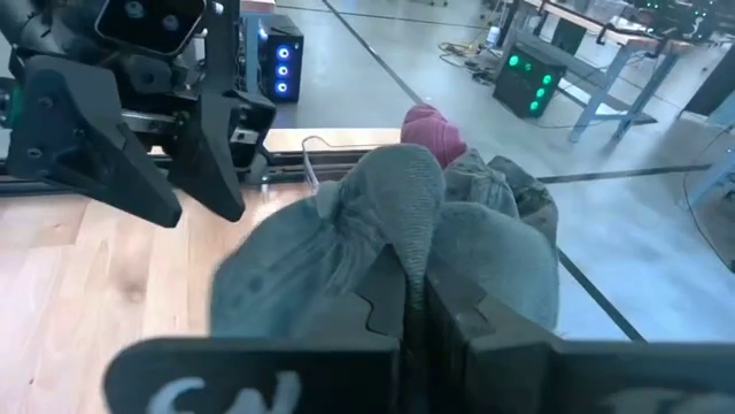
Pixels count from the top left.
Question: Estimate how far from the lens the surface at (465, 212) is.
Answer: approx. 5.1 in

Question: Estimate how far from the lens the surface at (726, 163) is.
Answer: approx. 98.2 in

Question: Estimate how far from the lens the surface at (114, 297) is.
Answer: approx. 17.9 in

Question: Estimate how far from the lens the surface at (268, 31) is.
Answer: approx. 97.2 in

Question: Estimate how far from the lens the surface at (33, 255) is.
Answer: approx. 18.8 in

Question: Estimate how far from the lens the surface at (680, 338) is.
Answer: approx. 66.8 in

